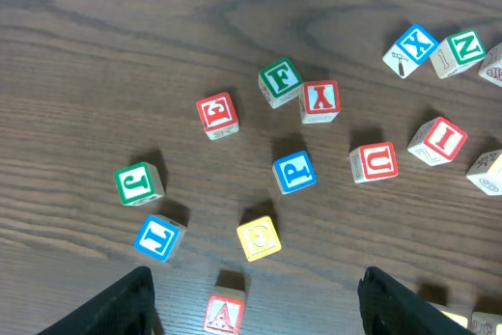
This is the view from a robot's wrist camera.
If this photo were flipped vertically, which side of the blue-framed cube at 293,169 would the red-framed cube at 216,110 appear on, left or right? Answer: left
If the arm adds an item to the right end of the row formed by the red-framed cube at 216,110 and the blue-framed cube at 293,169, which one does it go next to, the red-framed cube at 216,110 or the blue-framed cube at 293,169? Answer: the blue-framed cube
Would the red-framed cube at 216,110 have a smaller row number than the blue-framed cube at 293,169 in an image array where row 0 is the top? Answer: yes
